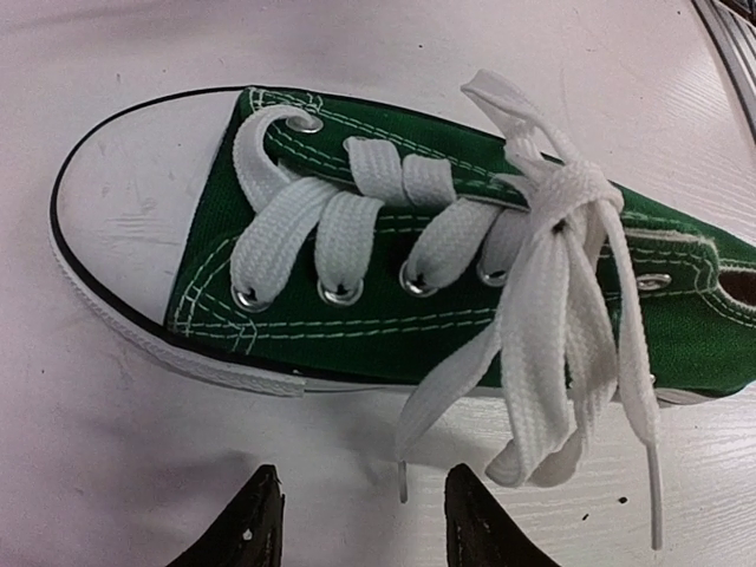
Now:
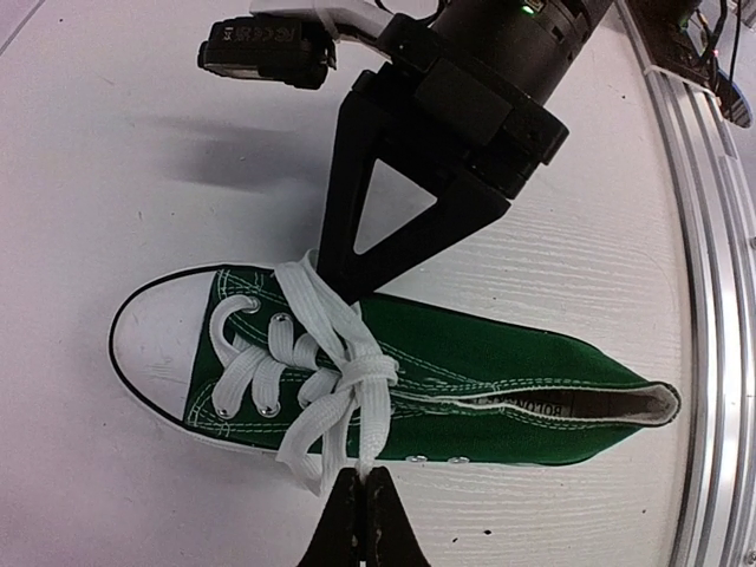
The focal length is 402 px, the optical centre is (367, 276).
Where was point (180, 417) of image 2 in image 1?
[159, 316]
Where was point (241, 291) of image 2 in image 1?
[289, 105]
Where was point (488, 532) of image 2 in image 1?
[623, 499]
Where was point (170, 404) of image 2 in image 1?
[143, 289]
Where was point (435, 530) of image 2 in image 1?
[562, 507]
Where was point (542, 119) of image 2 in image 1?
moved
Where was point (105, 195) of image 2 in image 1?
[84, 55]
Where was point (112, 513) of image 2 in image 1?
[52, 501]
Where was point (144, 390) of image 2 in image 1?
[100, 269]
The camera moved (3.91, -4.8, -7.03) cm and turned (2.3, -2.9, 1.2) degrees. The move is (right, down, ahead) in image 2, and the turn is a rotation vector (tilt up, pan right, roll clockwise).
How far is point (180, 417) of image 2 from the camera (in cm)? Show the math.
Match in image 1: (159, 316)
Lens distortion: too large to triangulate
Depth ≈ 15.6 cm
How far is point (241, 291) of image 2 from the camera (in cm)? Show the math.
Match in image 1: (289, 105)
Lens distortion: too large to triangulate
Depth ≈ 17.3 cm
